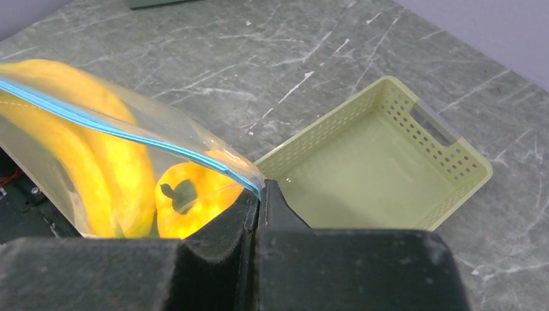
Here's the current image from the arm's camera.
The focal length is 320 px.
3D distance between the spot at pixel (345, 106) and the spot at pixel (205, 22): 0.368 meters
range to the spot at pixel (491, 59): 0.621 meters
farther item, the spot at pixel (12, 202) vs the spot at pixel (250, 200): the spot at pixel (12, 202)
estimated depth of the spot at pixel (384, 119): 0.555 meters
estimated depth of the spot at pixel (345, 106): 0.477 meters
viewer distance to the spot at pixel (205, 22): 0.656 meters
